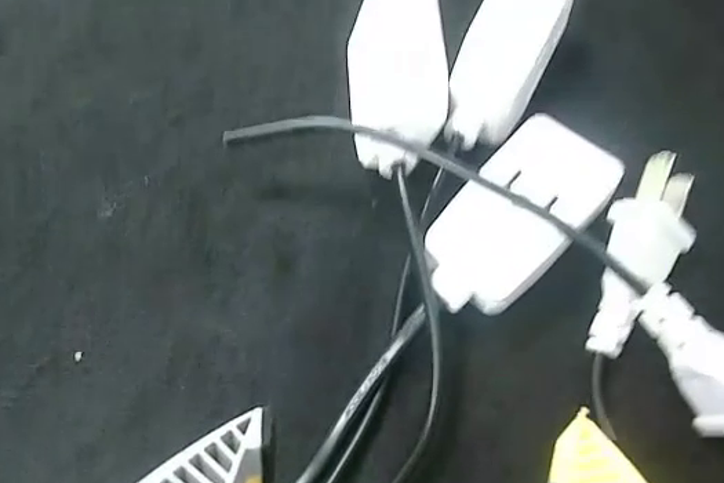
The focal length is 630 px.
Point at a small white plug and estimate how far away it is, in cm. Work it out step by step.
Location: (512, 39)
Opposite edges: (463, 46), (537, 83)
Apparent size = √((537 − 463)² + (83 − 46)²) = 83 px
Real size ≈ 2.4 cm
Distance = focal length × real size / apparent size = 630 × 2.4 / 83 = 18.2 cm
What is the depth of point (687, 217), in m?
0.174
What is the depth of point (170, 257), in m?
0.195
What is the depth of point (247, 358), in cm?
18.3
